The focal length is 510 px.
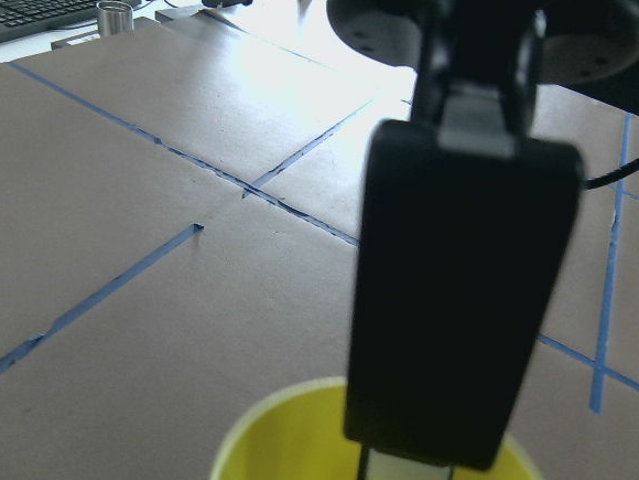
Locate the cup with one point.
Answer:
[275,459]

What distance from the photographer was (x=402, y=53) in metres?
0.154

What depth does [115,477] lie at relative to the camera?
0.319 metres

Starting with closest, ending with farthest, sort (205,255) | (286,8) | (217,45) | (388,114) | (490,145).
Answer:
1. (490,145)
2. (205,255)
3. (388,114)
4. (217,45)
5. (286,8)

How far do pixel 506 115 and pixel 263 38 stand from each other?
0.932 m

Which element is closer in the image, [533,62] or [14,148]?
[533,62]

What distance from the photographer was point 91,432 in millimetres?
338

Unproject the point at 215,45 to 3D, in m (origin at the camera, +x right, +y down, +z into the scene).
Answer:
(-0.178, -0.333, 0.891)

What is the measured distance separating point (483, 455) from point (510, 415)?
1.5cm

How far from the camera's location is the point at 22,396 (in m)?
0.348

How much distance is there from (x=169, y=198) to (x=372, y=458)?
0.446 m

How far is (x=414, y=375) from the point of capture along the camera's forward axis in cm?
11.7

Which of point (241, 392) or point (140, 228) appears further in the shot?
point (140, 228)

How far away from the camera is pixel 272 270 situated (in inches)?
19.25

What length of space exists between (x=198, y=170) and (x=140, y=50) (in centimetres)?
34.5

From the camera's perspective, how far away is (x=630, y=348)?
500 mm

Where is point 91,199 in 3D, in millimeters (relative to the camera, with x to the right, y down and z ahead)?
(-228, -41, 520)

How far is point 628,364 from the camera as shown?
48.1cm
